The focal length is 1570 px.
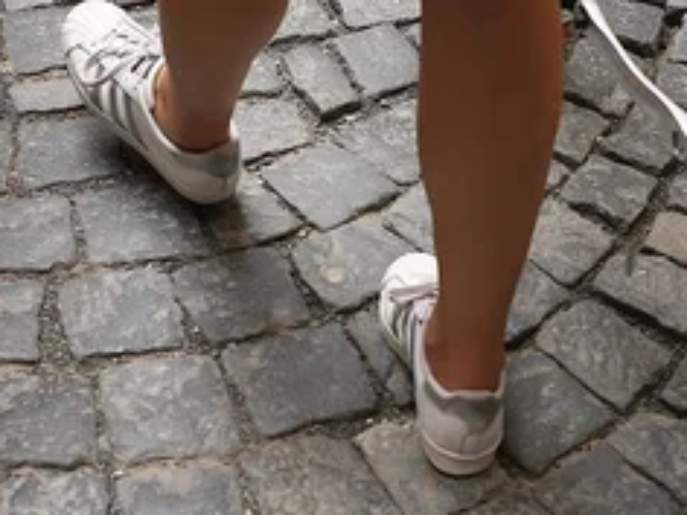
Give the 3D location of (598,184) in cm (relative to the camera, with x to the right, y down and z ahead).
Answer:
(43, -12, 262)

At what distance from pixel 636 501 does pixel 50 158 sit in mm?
1128

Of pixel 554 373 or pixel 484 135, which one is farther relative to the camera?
pixel 554 373

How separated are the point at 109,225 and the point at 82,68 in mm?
276

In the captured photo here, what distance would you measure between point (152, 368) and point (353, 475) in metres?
0.35

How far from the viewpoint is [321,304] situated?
2455mm

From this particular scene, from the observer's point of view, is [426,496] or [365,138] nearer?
[426,496]

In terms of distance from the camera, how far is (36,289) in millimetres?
2447

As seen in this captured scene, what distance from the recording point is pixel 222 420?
90.0 inches

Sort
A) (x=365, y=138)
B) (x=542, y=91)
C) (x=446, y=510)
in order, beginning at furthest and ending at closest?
1. (x=365, y=138)
2. (x=446, y=510)
3. (x=542, y=91)

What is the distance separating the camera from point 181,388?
91.3 inches

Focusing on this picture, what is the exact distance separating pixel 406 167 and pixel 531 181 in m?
0.72

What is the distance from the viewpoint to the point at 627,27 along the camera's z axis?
287 cm

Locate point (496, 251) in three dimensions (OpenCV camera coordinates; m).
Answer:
(0.20, -0.01, 2.01)

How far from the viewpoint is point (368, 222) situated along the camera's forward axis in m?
2.57

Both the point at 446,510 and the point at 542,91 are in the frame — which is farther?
the point at 446,510

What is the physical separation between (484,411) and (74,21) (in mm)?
1043

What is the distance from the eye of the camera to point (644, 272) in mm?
2494

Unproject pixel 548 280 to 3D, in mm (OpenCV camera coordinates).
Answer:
(325, 37, 2482)

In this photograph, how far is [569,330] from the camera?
7.93 ft

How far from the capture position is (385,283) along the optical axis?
238 cm

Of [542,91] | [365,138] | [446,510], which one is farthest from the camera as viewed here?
[365,138]

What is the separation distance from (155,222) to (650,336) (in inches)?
31.9
